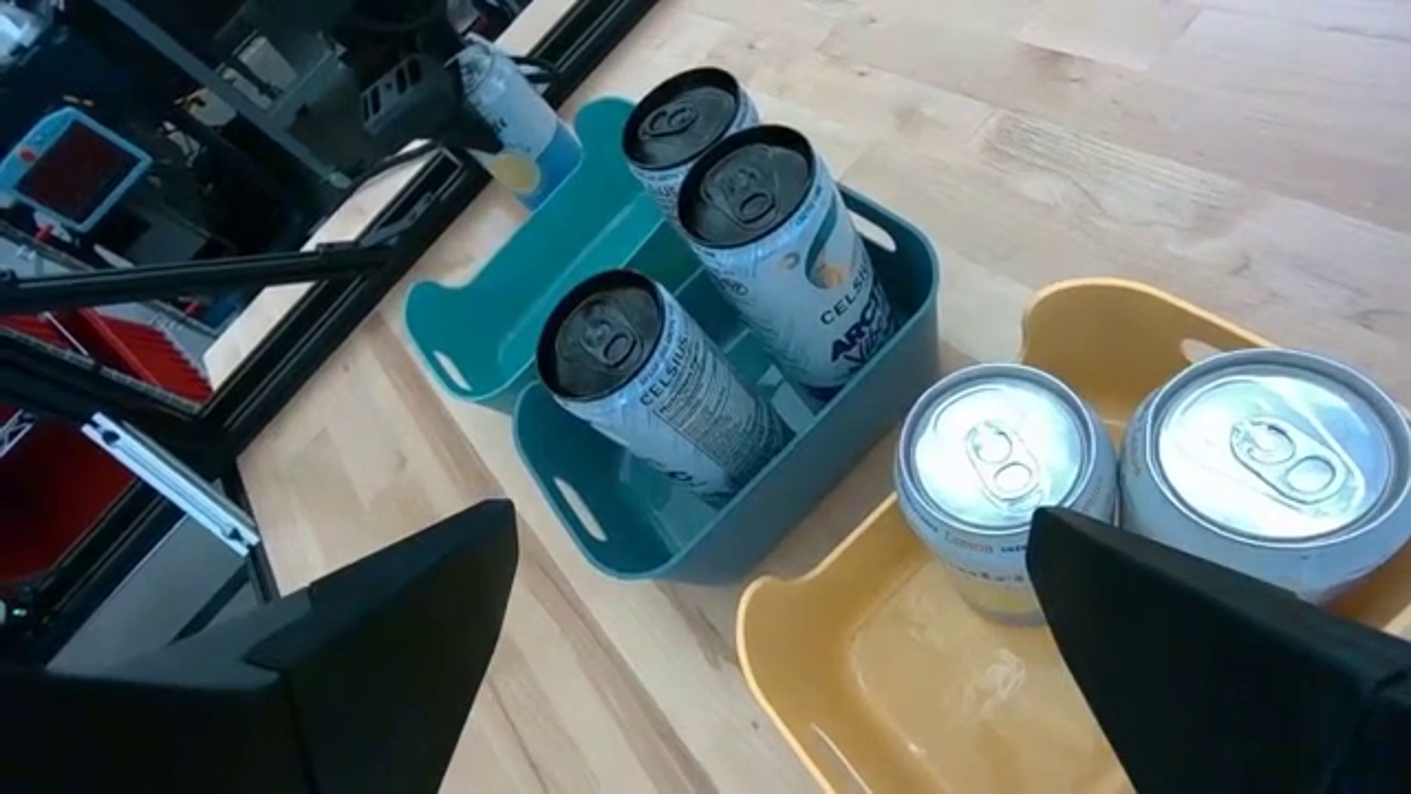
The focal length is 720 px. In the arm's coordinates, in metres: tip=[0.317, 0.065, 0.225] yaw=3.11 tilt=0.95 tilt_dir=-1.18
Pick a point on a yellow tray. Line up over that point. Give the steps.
Yellow tray: pixel (918, 698)
Going straight down, the gripper lands at: (1017, 679)
Gap right in the picture ≈ -0.041 m
Gap up in the picture ≈ -0.005 m
Picture right, in the arm's axes = (cos(yaw), sin(yaw)) = (cos(3.11), sin(3.11)) = (-1.000, 0.032)
Picture up, in the arm's axes = (-sin(yaw), cos(yaw)) = (-0.032, -1.000)
Move = gap right × picture right + gap up × picture up = -0.041 × (-1.000, 0.032) + (-0.005) × (-0.032, -1.000) = (0.041, 0.004) m
Target = tip + move = (0.317, 0.065) + (0.041, 0.004) = (0.358, 0.069) m
Distance to move = √(0.041² + 0.004²) = 0.041 m
Lined up before the move (within 0.02 m)? 0.041 ≥ 0.02, so no
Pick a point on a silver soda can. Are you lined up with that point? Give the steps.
Silver soda can: pixel (1006, 453)
Going straight down, the gripper lands at: (1017, 679)
Gap right in the picture ≈ 0.023 m
Gap up in the picture ≈ 0.051 m
Picture right, in the arm's axes = (cos(yaw), sin(yaw)) = (cos(3.11), sin(3.11)) = (-1.000, 0.032)
Picture up, in the arm's axes = (-sin(yaw), cos(yaw)) = (-0.032, -1.000)
Move = gap right × picture right + gap up × picture up = 0.023 × (-1.000, 0.032) + 0.051 × (-0.032, -1.000) = (-0.025, -0.050) m
Target = tip + move = (0.317, 0.065) + (-0.025, -0.050) = (0.292, 0.015) m
Distance to move = √((-0.025)² + (-0.050)²) = 0.056 m
Lined up (within 0.02 m)? 0.056 ≥ 0.02, so no
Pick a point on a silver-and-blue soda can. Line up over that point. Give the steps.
Silver-and-blue soda can: pixel (761, 212)
Going straight down, the gripper lands at: (1017, 679)
Gap right in the picture ≈ -0.036 m
Gap up in the picture ≈ 0.140 m
Picture right, in the arm's axes = (cos(yaw), sin(yaw)) = (cos(3.11), sin(3.11)) = (-1.000, 0.032)
Picture up, in the arm's axes = (-sin(yaw), cos(yaw)) = (-0.032, -1.000)
Move = gap right × picture right + gap up × picture up = -0.036 × (-1.000, 0.032) + 0.140 × (-0.032, -1.000) = (0.032, -0.141) m
Target = tip + move = (0.317, 0.065) + (0.032, -0.141) = (0.349, -0.076) m
Distance to move = √(0.032² + (-0.141)²) = 0.145 m
Lined up before the move (within 0.02 m)? 0.145 ≥ 0.02, so no
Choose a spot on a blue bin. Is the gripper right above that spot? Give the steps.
Blue bin: pixel (649, 532)
Going straight down, the gripper lands at: (1017, 679)
Gap right in the picture ≈ -0.173 m
Gap up in the picture ≈ 0.084 m
Picture right, in the arm's axes = (cos(yaw), sin(yaw)) = (cos(3.11), sin(3.11)) = (-1.000, 0.032)
Picture up, in the arm's axes = (-sin(yaw), cos(yaw)) = (-0.032, -1.000)
Move = gap right × picture right + gap up × picture up = -0.173 × (-1.000, 0.032) + 0.084 × (-0.032, -1.000) = (0.170, -0.090) m
Target = tip + move = (0.317, 0.065) + (0.170, -0.090) = (0.487, -0.025) m
Distance to move = √(0.170² + (-0.090)²) = 0.192 m
Lined up (within 0.02 m)? 0.192 ≥ 0.02, so no
